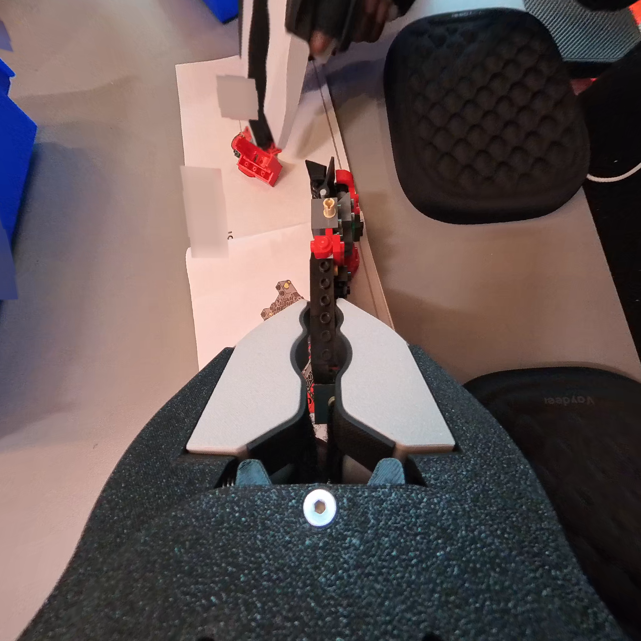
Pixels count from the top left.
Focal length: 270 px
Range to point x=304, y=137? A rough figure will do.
Roughly 22cm.
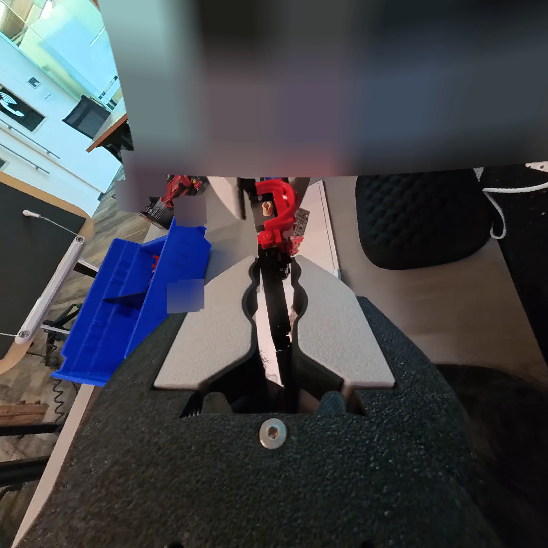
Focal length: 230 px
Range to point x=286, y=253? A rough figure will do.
Roughly 14cm.
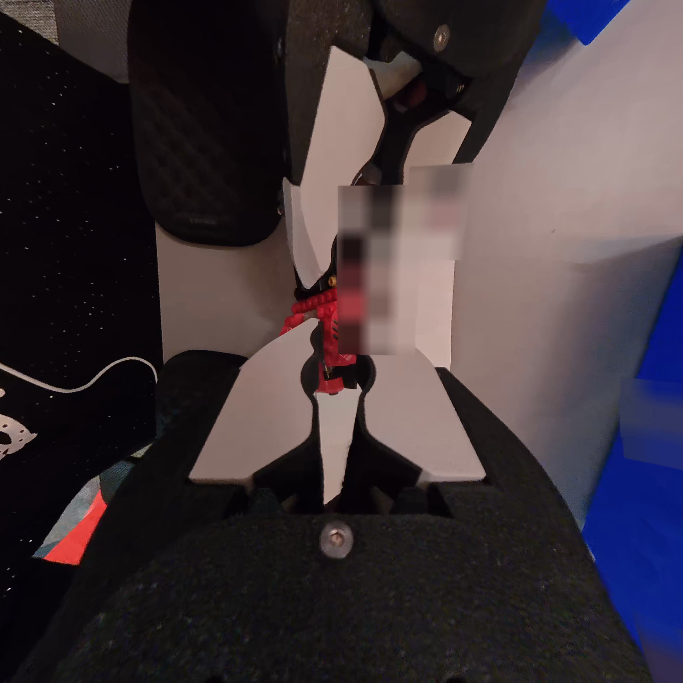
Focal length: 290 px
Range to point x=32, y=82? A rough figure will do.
Roughly 17cm.
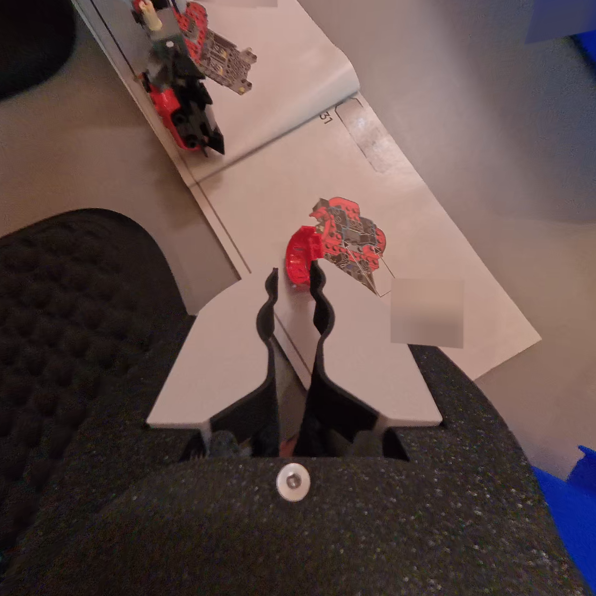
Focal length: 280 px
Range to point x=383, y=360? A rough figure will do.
Roughly 8cm.
